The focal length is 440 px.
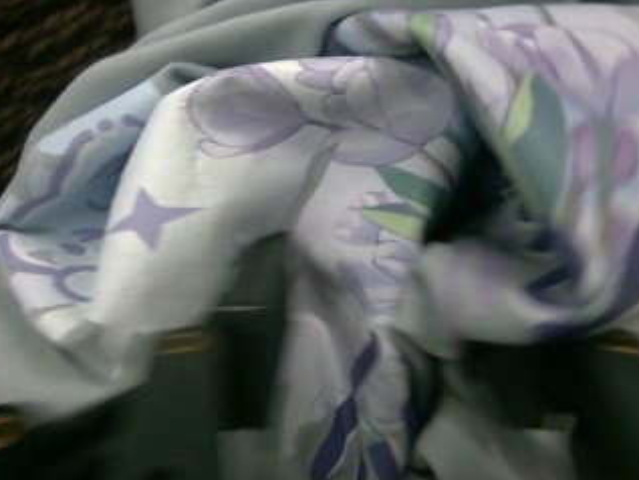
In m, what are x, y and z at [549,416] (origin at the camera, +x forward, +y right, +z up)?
(0.070, 0.038, -0.029)

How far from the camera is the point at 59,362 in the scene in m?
0.08

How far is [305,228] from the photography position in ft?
0.26

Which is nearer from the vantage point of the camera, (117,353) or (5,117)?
(117,353)

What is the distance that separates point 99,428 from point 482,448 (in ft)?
0.20

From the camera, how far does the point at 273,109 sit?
0.07 metres

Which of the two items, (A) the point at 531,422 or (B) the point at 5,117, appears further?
(B) the point at 5,117

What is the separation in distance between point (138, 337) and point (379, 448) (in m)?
0.05

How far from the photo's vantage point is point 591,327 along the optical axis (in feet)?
0.21

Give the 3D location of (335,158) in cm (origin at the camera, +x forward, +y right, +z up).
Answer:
(7.8, 0.3, 1.4)

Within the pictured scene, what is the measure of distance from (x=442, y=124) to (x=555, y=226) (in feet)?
0.08

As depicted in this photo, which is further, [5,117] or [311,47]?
[5,117]

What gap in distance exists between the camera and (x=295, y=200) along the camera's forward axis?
79 millimetres

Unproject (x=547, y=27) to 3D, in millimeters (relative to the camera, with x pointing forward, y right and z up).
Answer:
(62, 33, 31)

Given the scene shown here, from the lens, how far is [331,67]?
0.237 ft

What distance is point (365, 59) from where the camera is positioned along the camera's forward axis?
72 mm

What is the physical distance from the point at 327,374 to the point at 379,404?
10mm

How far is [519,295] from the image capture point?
0.215ft

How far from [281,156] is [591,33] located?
51 millimetres

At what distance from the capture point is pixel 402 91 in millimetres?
72

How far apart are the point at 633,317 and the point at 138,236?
81 mm
